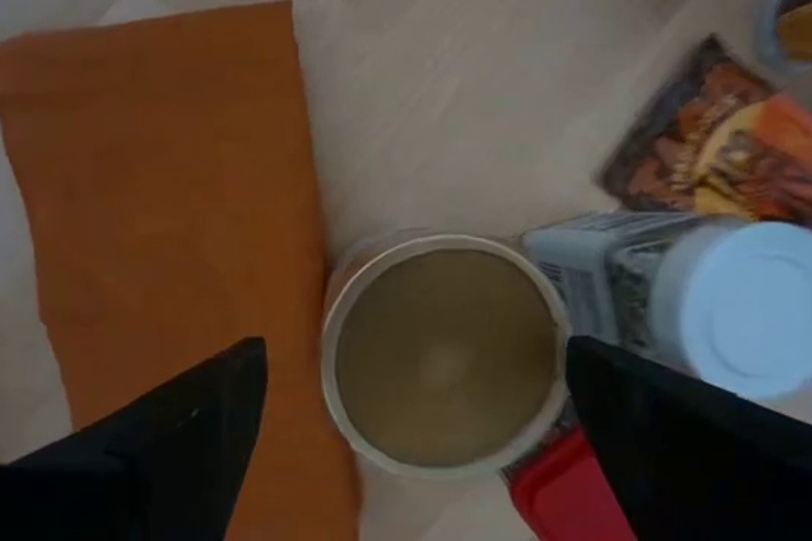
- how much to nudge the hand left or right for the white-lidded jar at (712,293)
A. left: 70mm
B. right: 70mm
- B.
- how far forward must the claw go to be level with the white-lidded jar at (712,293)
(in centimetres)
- 1.1cm
